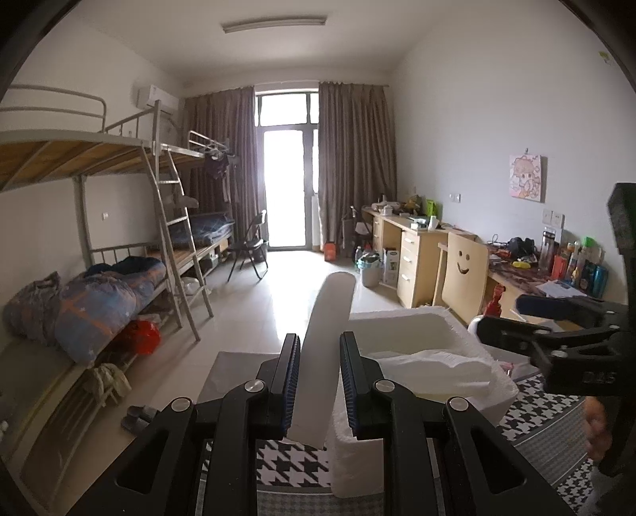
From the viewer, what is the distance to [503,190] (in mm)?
1287

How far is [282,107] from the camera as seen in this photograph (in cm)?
309.3

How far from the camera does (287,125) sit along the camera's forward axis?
10.474ft

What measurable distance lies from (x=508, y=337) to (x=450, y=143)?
2453 millimetres

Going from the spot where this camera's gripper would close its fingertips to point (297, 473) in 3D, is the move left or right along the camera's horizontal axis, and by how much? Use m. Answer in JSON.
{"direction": "left", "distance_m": 0.028}

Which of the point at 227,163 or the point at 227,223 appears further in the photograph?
the point at 227,223

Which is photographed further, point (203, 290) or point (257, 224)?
point (257, 224)

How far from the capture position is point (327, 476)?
225mm

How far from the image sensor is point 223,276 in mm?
2819

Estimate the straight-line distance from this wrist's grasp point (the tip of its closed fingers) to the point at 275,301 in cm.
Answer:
218.5

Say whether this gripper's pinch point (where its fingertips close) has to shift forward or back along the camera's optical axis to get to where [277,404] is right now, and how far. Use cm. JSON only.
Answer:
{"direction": "back", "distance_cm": 5.9}

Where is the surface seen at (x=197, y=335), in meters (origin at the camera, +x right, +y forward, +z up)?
(-0.907, 1.619, -0.440)

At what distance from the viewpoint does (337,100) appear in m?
2.926

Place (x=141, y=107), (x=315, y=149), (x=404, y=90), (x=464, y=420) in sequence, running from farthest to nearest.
(x=315, y=149) → (x=404, y=90) → (x=141, y=107) → (x=464, y=420)

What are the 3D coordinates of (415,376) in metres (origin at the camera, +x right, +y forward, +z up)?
(0.086, 0.196, -0.090)

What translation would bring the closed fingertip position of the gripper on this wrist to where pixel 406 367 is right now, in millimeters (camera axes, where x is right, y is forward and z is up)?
(81, 76, -50)

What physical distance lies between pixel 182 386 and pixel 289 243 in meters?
2.935

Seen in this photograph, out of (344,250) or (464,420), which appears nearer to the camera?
(464,420)

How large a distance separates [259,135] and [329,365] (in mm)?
3883

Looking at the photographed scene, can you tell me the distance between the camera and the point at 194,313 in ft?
6.536

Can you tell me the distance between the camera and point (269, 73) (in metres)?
2.695

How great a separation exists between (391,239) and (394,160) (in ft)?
5.301

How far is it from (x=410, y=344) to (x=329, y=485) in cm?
21.0

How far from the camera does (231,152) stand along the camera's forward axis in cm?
307.9

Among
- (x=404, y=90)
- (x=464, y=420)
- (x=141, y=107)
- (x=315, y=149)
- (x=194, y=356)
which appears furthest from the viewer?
(x=315, y=149)

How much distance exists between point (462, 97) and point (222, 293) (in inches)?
119.56

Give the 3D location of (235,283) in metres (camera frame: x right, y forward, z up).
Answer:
(-0.954, 2.663, -0.079)
